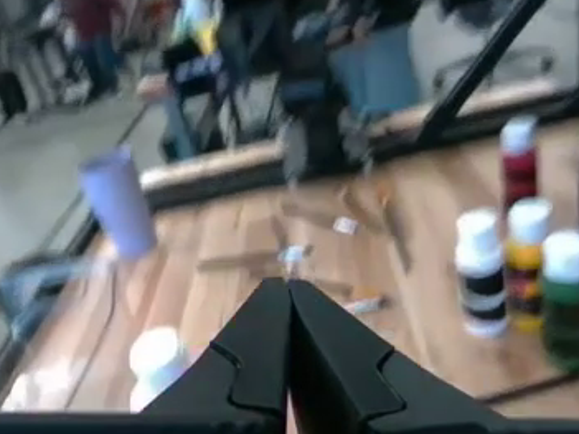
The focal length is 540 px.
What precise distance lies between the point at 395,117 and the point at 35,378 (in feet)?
2.091

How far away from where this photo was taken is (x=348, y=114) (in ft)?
2.500

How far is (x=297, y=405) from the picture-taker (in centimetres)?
9.0

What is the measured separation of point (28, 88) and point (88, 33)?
0.803m

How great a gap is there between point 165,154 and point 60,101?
3.298m

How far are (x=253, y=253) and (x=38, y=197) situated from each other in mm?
3503

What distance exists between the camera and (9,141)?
510.8 cm

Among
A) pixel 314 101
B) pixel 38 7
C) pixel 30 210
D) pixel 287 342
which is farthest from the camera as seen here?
pixel 38 7

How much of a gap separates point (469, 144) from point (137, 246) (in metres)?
0.470

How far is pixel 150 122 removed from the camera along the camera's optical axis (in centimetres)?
455.5

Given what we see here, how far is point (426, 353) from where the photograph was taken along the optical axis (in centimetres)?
43.9

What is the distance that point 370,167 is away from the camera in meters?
0.749

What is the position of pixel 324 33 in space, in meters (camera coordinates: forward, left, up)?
(0.514, -0.032, 0.174)

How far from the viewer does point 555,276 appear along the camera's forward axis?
363mm

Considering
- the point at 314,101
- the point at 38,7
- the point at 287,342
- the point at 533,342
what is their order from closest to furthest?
the point at 287,342 → the point at 533,342 → the point at 314,101 → the point at 38,7

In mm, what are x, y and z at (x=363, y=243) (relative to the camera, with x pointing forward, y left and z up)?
(604, -81, -29)

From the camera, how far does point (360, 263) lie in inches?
22.45

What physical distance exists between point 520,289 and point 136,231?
1.517ft

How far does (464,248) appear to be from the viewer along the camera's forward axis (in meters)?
0.414

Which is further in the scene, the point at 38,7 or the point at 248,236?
the point at 38,7

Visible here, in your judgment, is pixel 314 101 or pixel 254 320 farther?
pixel 314 101

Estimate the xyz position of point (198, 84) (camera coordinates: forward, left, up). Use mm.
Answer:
(538, 93, 134)

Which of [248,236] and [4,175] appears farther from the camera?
[4,175]
